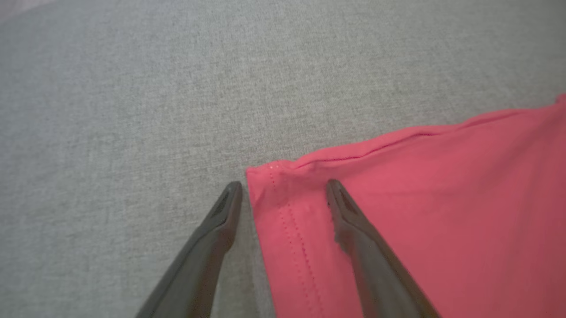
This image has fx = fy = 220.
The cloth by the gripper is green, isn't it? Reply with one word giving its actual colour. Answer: Red
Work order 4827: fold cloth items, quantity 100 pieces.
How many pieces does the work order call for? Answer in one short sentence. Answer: The work order calls for 100 pieces.
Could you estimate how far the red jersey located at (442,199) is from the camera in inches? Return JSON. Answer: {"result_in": 3.9}
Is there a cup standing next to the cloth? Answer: No, there is no cup in view.
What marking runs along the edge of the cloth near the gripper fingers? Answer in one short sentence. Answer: A line of stitching runs along the edge.
